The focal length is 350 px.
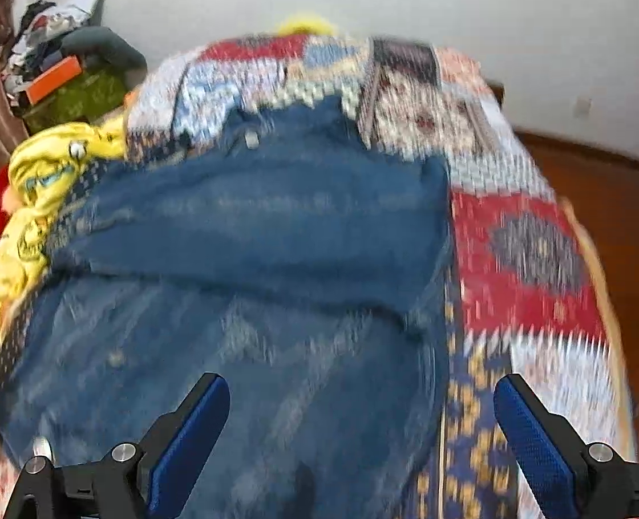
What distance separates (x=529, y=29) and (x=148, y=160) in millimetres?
1423

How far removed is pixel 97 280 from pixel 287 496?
0.303 metres

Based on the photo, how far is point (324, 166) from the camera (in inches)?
14.69

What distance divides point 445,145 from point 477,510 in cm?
47.2

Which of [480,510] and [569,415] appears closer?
[480,510]

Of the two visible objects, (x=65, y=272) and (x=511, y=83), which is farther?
(x=511, y=83)

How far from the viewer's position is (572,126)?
125.0 cm

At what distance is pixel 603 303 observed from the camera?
0.278 m

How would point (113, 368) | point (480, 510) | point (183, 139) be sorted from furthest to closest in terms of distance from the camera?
point (183, 139)
point (113, 368)
point (480, 510)

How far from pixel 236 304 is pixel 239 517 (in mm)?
169

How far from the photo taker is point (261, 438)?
0.192m

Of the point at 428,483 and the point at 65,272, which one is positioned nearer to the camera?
the point at 428,483

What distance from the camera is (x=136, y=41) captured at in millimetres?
1336

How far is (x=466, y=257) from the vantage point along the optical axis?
309 millimetres

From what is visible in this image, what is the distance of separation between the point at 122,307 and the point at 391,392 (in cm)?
24.9

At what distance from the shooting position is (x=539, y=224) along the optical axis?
1.094 feet

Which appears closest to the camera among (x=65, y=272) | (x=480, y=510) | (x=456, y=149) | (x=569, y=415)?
(x=480, y=510)

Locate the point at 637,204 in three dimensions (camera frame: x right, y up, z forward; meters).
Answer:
(1.423, 0.291, 1.092)

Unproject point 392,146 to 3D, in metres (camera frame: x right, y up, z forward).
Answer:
(0.101, 0.162, 0.476)

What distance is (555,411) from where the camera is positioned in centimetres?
19.9

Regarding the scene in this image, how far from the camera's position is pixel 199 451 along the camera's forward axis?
0.082m

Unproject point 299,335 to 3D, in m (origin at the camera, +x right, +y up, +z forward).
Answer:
(-0.016, -0.056, 0.257)

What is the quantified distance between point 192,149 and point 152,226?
28.0 cm
